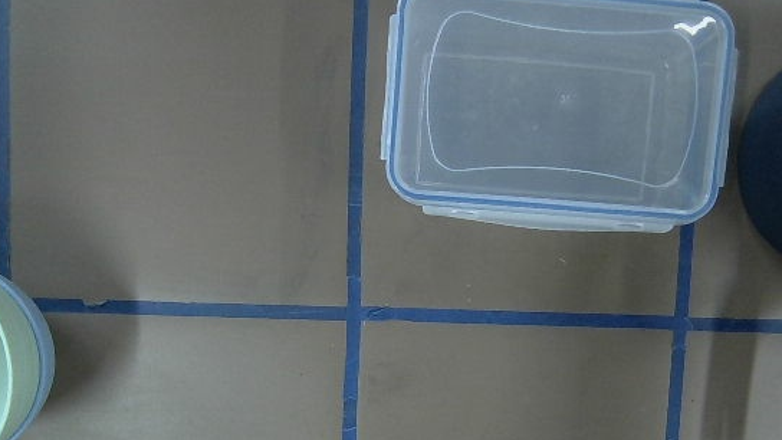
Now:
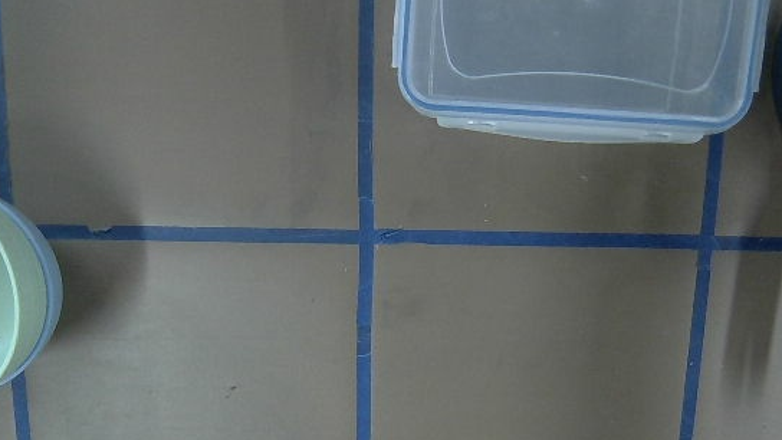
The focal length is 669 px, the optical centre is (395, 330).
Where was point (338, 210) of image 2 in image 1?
[327, 288]
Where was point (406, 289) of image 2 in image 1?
[391, 365]
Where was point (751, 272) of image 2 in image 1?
[724, 352]
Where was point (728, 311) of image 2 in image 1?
[703, 389]
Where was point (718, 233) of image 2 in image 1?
[691, 315]
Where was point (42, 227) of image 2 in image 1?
[38, 301]
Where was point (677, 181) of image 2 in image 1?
[651, 265]
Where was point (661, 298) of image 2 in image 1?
[639, 376]
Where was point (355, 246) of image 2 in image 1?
[343, 322]
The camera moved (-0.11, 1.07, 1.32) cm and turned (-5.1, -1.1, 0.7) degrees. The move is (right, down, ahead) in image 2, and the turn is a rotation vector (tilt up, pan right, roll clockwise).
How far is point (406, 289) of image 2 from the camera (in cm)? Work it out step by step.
Match in image 1: (391, 365)
Lens distortion: small
Corrected for the turn = (391, 365) rotated by (5.1, 1.1, -0.7) degrees = (404, 305)
Shift in y = 305 − 289 = 16 px
Pixels from centre = 305 − 330 = -25 px
Depth = (focal length × move down − pixels from centre × move ahead) / shift = (669 × 1.07 − (-25) × 1.32) / 16 = (715.83 − (-33)) / 16 = 748.83 / 16 = 46.8 cm
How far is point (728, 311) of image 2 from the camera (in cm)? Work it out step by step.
Match in image 1: (703, 389)
Lens distortion: small
Corrected for the turn = (703, 389) rotated by (5.1, 1.1, -0.7) degrees = (718, 326)
Shift in y = 326 − 311 = 15 px
Pixels from centre = 326 − 330 = -4 px
Depth = (focal length × move down − pixels from centre × move ahead) / shift = (669 × 1.07 − (-4) × 1.32) / 15 = (715.83 − (-5.28)) / 15 = 721.11 / 15 = 48.1 cm
